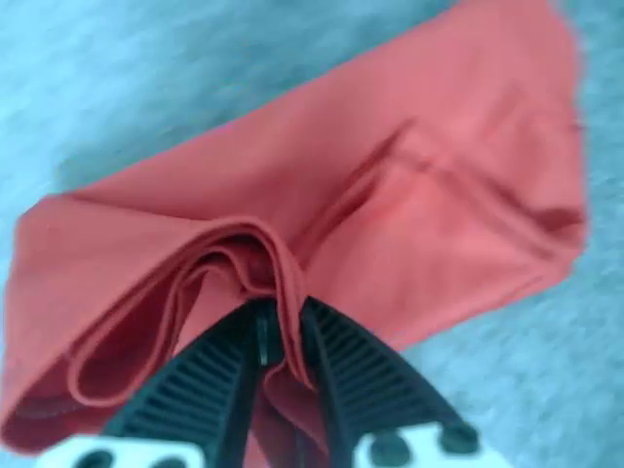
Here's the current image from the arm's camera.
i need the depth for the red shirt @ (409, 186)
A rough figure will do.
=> Roughly 18 centimeters
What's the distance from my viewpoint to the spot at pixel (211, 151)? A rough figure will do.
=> Roughly 18 centimeters
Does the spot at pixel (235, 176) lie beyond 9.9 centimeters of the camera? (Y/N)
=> Y
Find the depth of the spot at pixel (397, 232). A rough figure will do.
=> Roughly 19 centimeters
